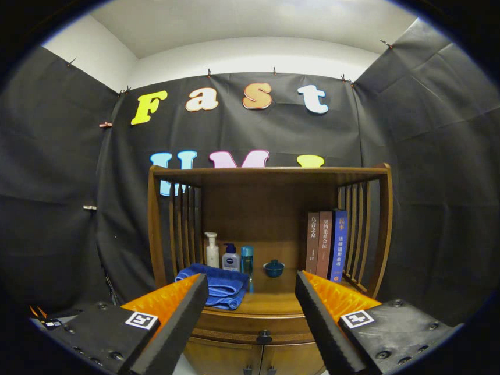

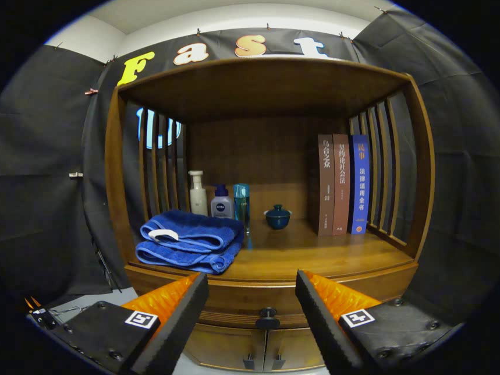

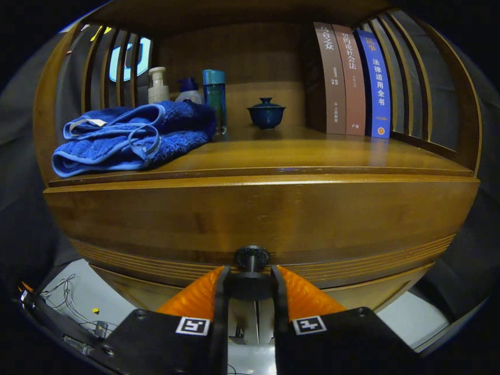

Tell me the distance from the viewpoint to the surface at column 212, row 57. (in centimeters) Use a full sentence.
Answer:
In camera coordinates, the surface at column 212, row 57 has a depth of 36 centimetres.
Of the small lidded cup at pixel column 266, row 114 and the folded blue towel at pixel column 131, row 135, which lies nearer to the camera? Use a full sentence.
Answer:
Between the small lidded cup at pixel column 266, row 114 and the folded blue towel at pixel column 131, row 135, the one more in the foreground is the folded blue towel.
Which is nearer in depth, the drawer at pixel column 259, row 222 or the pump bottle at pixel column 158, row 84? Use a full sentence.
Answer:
Between the drawer at pixel column 259, row 222 and the pump bottle at pixel column 158, row 84, the one more in the foreground is the drawer.
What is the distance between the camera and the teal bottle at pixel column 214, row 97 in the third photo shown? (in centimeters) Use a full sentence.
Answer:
The photo places the teal bottle at pixel column 214, row 97 in the third photo shown at a depth of 30 centimetres.
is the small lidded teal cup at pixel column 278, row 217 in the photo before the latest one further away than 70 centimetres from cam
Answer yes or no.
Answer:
No
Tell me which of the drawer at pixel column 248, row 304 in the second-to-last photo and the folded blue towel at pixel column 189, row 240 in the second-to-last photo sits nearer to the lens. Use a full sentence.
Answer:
The nearer to the camera, of the drawer at pixel column 248, row 304 in the second-to-last photo and the folded blue towel at pixel column 189, row 240 in the second-to-last photo, is the drawer.
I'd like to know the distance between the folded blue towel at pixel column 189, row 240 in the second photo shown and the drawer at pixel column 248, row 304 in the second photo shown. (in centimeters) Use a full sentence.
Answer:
Going straight from the folded blue towel at pixel column 189, row 240 in the second photo shown to the drawer at pixel column 248, row 304 in the second photo shown covers 16 centimetres.
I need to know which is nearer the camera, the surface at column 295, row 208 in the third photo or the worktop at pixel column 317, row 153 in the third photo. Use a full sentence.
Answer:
When the surface at column 295, row 208 in the third photo and the worktop at pixel column 317, row 153 in the third photo are compared by distance to the camera, the closer is the surface at column 295, row 208 in the third photo.
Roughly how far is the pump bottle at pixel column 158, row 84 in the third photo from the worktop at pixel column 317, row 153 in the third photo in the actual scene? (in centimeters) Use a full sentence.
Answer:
From the pump bottle at pixel column 158, row 84 in the third photo to the worktop at pixel column 317, row 153 in the third photo it is 34 centimetres.
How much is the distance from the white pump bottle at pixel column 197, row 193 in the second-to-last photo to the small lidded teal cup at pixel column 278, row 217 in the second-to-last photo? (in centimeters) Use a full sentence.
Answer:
The vector from the white pump bottle at pixel column 197, row 193 in the second-to-last photo to the small lidded teal cup at pixel column 278, row 217 in the second-to-last photo has a length of 22 centimetres.
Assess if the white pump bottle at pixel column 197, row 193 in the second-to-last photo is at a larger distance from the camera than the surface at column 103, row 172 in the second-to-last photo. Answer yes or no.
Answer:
No
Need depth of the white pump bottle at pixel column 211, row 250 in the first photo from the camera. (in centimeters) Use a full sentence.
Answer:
The photo places the white pump bottle at pixel column 211, row 250 in the first photo at a depth of 60 centimetres.
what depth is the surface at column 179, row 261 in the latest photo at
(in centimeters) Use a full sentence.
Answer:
The photo places the surface at column 179, row 261 in the latest photo at a depth of 14 centimetres.
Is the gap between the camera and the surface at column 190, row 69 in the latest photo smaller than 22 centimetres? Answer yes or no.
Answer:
No
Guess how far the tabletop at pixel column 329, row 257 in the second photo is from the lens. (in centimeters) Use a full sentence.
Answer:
From the lens, the tabletop at pixel column 329, row 257 in the second photo is about 30 centimetres away.
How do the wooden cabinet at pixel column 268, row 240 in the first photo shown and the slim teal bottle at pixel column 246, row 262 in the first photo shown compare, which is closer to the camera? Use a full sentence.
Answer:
Of the wooden cabinet at pixel column 268, row 240 in the first photo shown and the slim teal bottle at pixel column 246, row 262 in the first photo shown, nearest the camera position is the slim teal bottle.
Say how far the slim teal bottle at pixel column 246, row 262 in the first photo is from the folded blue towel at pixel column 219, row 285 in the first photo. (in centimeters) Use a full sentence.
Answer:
Going straight from the slim teal bottle at pixel column 246, row 262 in the first photo to the folded blue towel at pixel column 219, row 285 in the first photo covers 18 centimetres.
